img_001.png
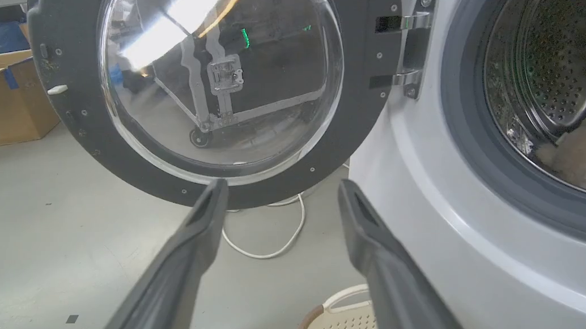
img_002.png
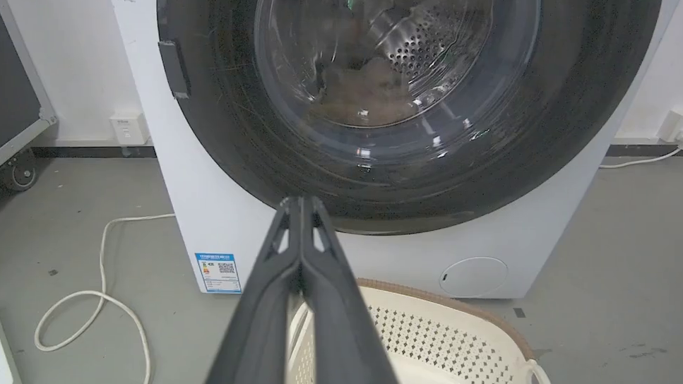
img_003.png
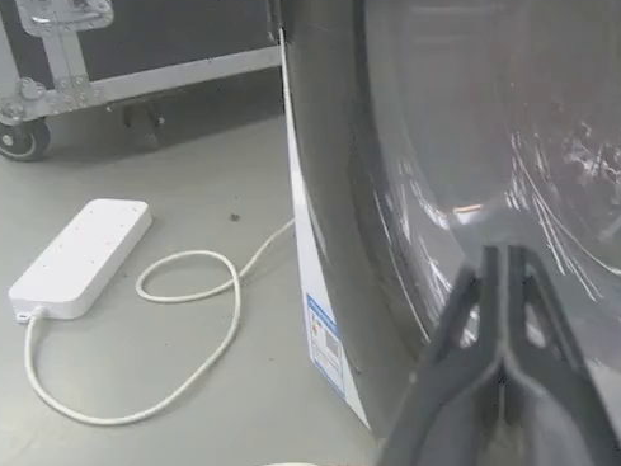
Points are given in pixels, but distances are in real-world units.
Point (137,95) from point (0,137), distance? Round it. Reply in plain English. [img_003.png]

Roughly 0.26 m.

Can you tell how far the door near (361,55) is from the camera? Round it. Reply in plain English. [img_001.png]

It's roughly 0.37 m from the lens.

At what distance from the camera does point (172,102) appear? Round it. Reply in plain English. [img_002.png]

0.41 m from the camera.

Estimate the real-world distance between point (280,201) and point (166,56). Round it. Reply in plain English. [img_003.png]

They're about 0.31 m apart.

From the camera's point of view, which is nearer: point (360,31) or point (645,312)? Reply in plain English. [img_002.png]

Pretty sure it's point (360,31).

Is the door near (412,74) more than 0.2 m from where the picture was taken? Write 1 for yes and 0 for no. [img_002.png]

1

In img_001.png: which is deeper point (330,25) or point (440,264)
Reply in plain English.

I think point (440,264).

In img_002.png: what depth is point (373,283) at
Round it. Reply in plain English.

Approximately 0.54 m.

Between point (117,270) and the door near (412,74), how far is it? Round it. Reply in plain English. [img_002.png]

Straight line: 0.72 m.

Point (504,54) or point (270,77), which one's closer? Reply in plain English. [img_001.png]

That's point (270,77).

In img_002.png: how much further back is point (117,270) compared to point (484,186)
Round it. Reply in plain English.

0.27 m more distance.

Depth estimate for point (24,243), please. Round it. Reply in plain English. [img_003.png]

I'd estimate 1.07 m.

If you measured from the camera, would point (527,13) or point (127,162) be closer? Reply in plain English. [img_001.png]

The closer one is point (127,162).

